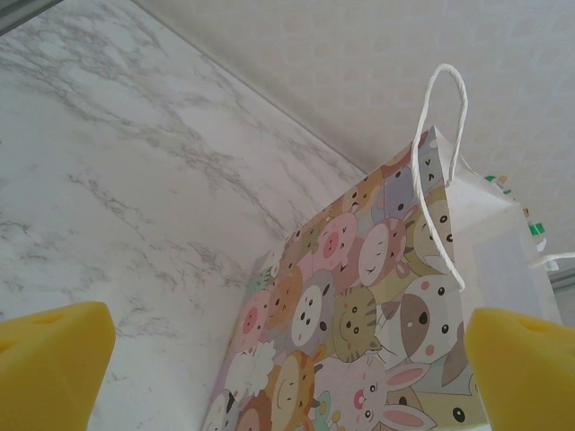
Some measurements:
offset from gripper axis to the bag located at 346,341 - 36 millimetres right; 108 millimetres down
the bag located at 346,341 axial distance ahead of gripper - 88 millimetres
